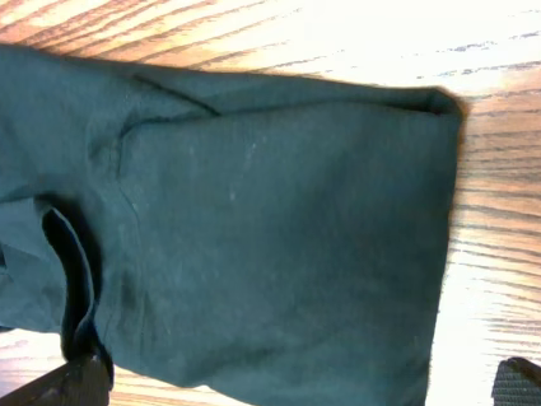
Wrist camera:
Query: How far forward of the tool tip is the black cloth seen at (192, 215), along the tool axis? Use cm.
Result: 13.1
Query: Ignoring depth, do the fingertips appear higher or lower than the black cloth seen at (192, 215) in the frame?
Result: Lower
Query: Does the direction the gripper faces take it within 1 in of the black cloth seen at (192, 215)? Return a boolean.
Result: False
